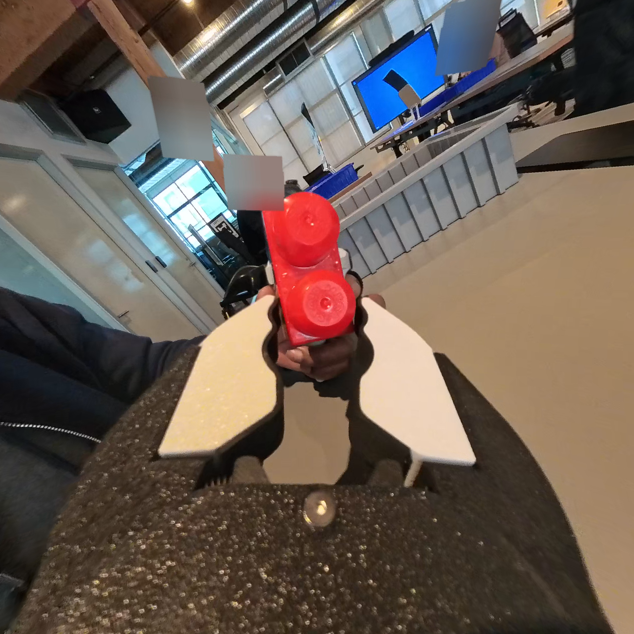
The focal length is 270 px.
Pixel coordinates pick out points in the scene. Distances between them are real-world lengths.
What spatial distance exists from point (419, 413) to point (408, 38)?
644.2cm

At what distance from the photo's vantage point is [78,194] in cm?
268.1

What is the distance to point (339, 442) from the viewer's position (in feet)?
0.734

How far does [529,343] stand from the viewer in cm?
19.8

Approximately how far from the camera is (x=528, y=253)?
0.908 ft

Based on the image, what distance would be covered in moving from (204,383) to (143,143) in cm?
495.9

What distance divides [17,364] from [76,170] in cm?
386.8

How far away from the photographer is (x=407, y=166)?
2.008 feet

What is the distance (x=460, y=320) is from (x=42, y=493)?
1.272ft

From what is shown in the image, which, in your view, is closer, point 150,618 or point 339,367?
point 150,618

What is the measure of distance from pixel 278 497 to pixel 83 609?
3.0 cm

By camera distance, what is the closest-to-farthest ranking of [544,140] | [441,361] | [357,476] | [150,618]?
[150,618], [441,361], [357,476], [544,140]

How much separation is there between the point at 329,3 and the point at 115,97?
11.055ft

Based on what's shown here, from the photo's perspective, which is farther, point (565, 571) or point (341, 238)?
point (341, 238)

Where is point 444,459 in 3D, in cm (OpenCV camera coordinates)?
(3.0, 3.3, 6.3)

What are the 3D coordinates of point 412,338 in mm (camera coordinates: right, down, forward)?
(35, 8, 101)

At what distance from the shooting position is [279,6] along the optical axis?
12.039ft

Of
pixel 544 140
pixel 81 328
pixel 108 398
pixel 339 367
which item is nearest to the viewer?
pixel 339 367

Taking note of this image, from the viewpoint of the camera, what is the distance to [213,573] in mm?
42

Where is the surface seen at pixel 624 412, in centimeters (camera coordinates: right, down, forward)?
(15.7, 4.9, 13.9)

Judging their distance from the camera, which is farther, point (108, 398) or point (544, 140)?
point (544, 140)

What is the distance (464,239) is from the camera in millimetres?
373

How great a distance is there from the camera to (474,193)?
0.414m
